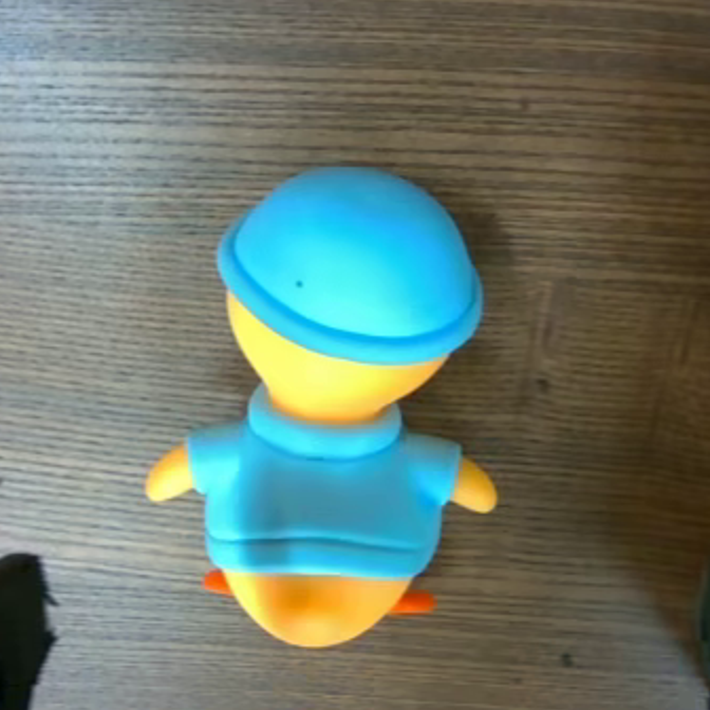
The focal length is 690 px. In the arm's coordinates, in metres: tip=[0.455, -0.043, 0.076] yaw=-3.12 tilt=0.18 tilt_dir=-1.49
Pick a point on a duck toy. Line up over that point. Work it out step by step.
Duck toy: at (347, 271)
Where the gripper would land: (375, 436)
Error right in the image ≈ -0.005 m
Error up in the image ≈ 0.038 m
Image right, in the arm's axes = (cos(yaw), sin(yaw)) = (cos(-3.12), sin(-3.12)) = (-1.000, -0.022)
Image up, in the arm's axes = (-sin(yaw), cos(yaw)) = (0.022, -1.000)
Move = error right × image right + error up × image up = -0.005 × (-1.000, -0.022) + 0.038 × (0.022, -1.000) = (0.006, -0.038) m
Target = tip + move = (0.455, -0.043) + (0.006, -0.038) = (0.461, -0.081) m
Distance to move = √(0.006² + (-0.038)²) = 0.038 m
Lined up before moving (within 0.02 m)? 0.038 ≥ 0.02, so no
